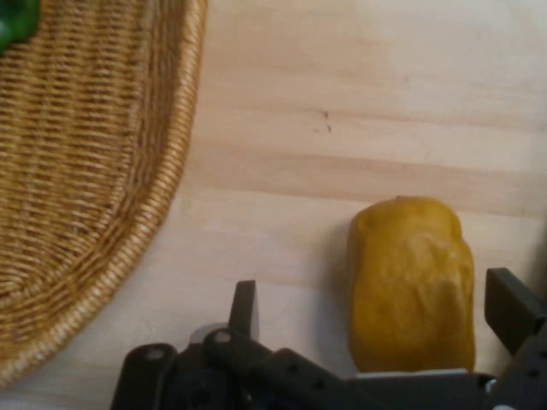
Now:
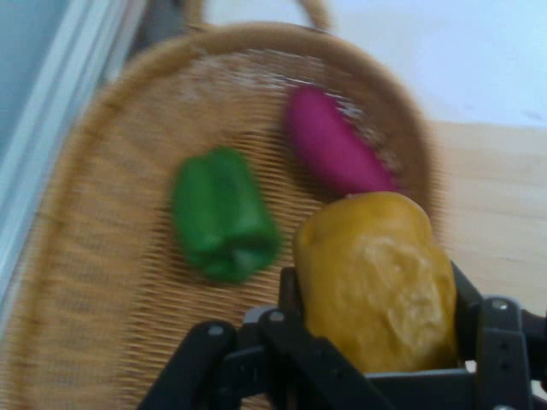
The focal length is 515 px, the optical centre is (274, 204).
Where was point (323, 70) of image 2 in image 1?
out of view
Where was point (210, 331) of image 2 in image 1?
on the gripper
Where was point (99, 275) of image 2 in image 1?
out of view
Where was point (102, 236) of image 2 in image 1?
out of view
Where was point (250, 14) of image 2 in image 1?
out of view
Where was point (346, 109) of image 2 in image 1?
out of view
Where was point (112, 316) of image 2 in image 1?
out of view
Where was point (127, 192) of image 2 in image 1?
out of view
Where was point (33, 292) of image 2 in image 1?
out of view
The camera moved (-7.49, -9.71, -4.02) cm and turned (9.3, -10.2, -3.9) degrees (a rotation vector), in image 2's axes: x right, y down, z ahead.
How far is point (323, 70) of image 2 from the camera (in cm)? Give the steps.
In image 1: out of view, so can't triangulate
Depth ≈ 37.9 cm
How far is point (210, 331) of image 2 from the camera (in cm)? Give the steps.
In image 1: it moves with the camera, so can't triangulate
Depth ≈ 13.1 cm
